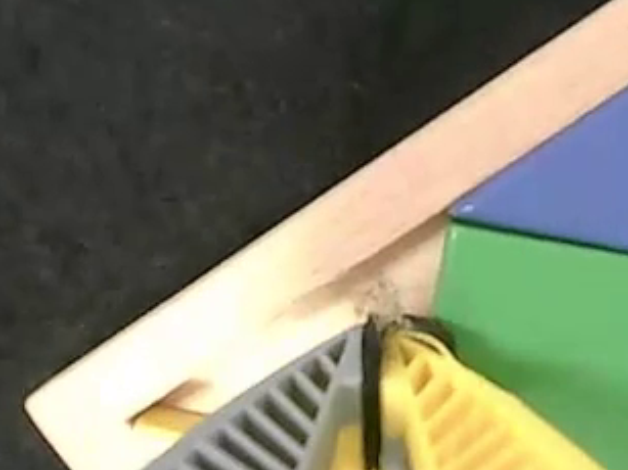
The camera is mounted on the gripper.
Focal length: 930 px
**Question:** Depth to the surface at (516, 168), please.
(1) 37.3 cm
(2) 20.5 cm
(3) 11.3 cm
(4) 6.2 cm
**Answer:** 3

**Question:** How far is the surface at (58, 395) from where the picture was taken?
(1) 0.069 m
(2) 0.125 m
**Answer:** 2

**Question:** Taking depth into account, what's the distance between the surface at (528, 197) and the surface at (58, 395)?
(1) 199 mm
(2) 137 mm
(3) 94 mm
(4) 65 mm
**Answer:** 4

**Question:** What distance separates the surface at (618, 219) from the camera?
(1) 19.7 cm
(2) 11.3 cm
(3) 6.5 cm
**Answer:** 2

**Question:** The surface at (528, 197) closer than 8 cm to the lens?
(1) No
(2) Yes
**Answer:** 1

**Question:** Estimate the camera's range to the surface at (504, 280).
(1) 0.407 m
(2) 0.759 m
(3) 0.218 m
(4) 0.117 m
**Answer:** 4

